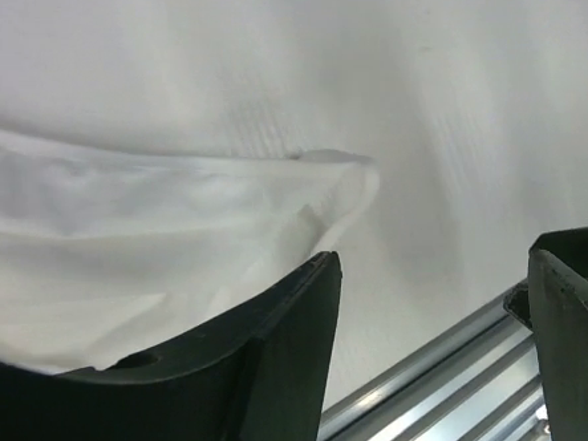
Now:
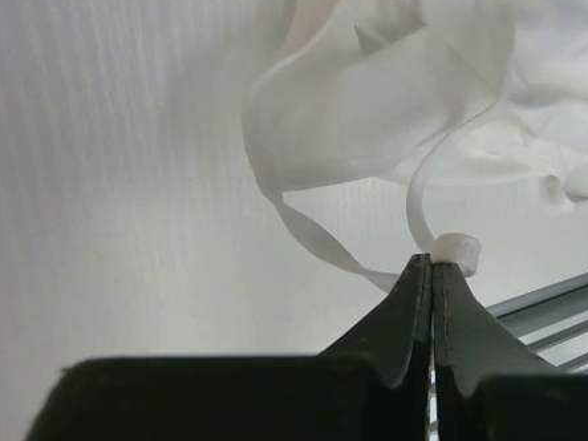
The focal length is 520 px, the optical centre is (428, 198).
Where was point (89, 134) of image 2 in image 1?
out of view
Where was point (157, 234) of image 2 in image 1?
out of view
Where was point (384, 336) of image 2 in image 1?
on the gripper
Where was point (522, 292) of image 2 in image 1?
out of view
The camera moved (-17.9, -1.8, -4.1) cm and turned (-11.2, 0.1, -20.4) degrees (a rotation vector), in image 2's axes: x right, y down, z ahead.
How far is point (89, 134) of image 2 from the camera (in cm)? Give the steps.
Match in image 1: out of view, so can't triangulate
Depth by eye ≈ 17.1 cm
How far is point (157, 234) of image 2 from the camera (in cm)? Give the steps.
Match in image 1: out of view, so can't triangulate
Depth by eye ≈ 19.3 cm
